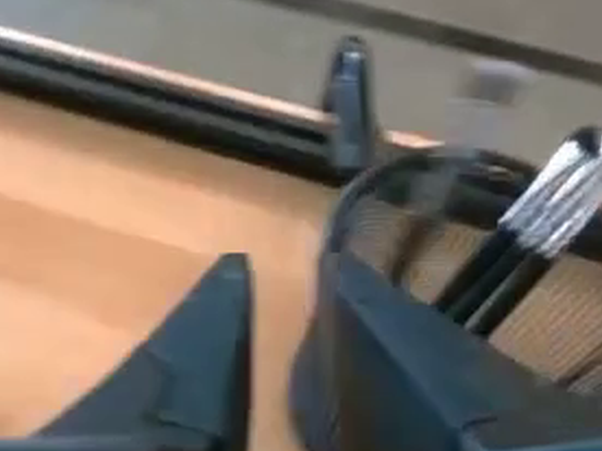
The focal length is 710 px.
| the spot at x=278, y=66 or the spot at x=339, y=299 in front | spot at x=339, y=299 |
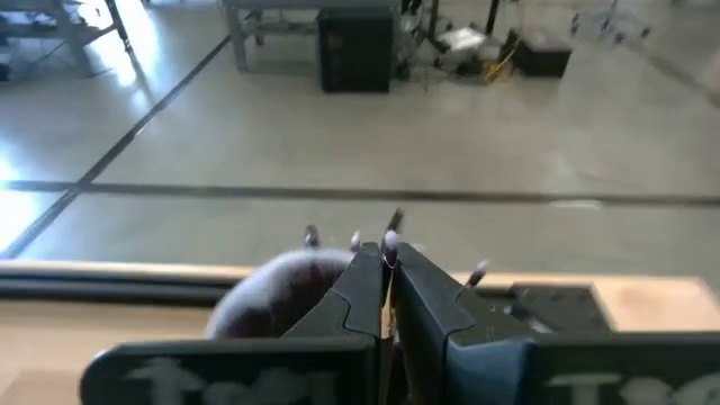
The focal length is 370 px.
| the thin brush handle at pixel x=388, y=253 or the spot at x=90, y=108 in front | thin brush handle at pixel x=388, y=253 |
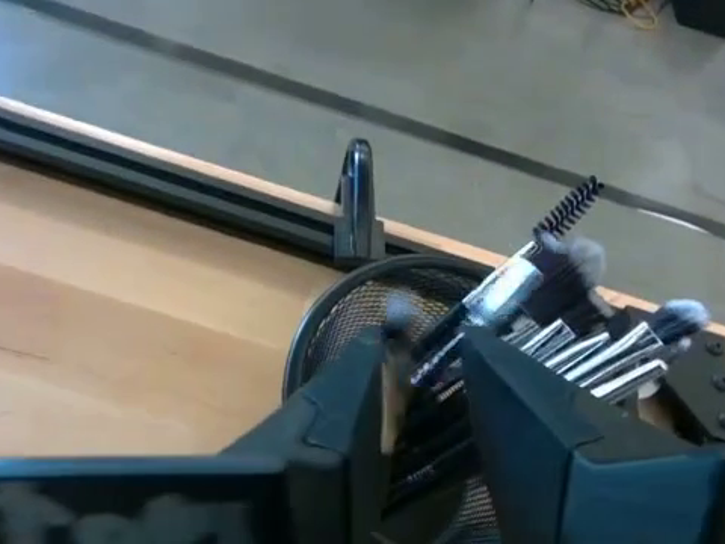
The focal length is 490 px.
| the spot at x=195, y=250 or the spot at x=145, y=73 in front | spot at x=195, y=250 |
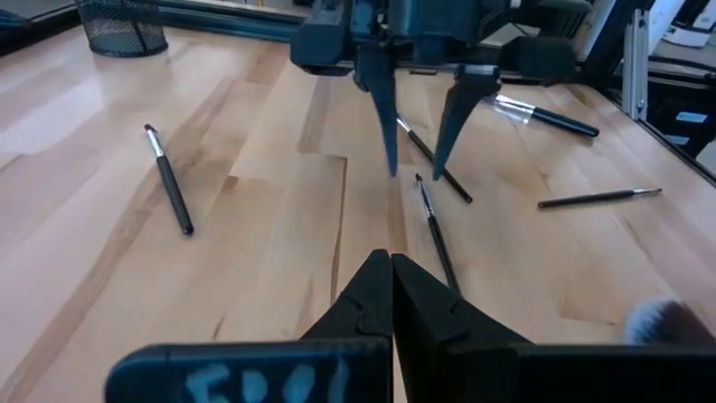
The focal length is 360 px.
| the thin brush at pixel x=433, y=230 or the spot at x=122, y=249 in front | spot at x=122, y=249 |
